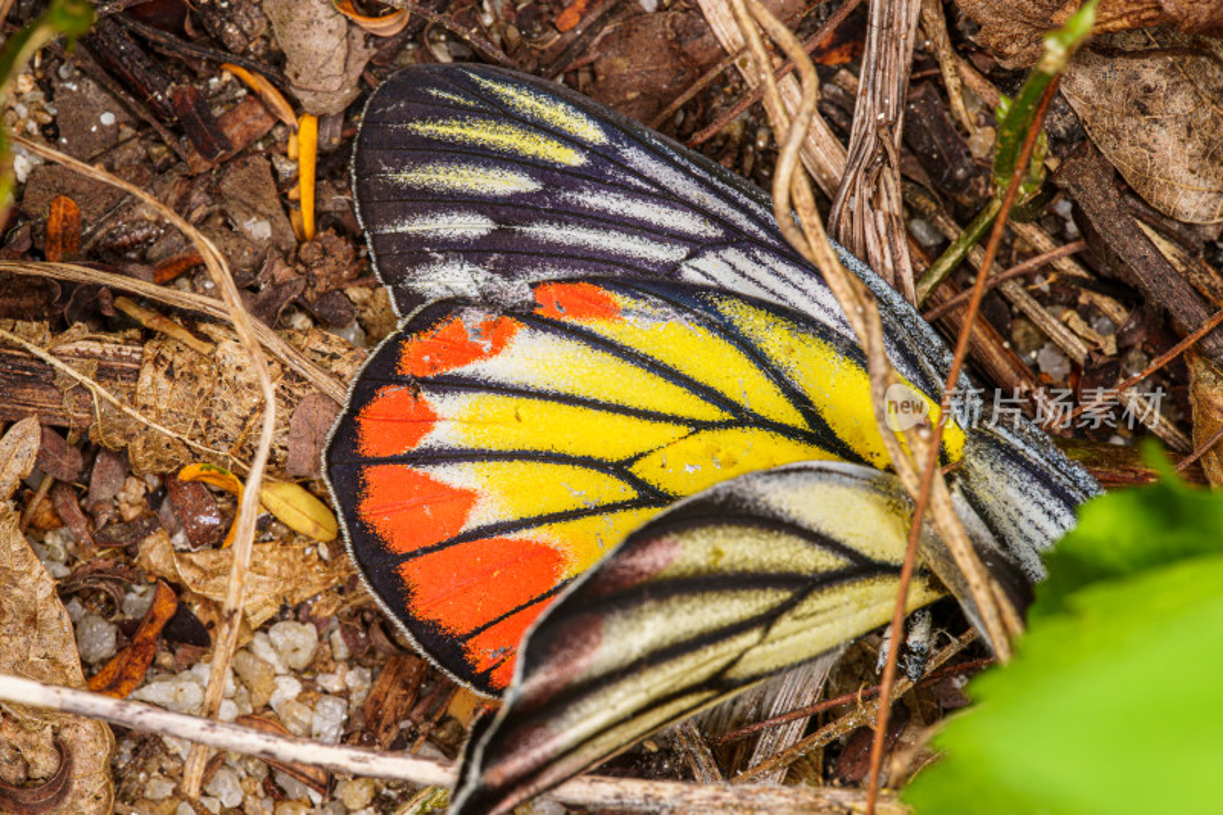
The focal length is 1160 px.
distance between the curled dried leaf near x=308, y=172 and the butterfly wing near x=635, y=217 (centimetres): 2
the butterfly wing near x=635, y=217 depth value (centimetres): 6
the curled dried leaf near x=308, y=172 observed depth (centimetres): 6
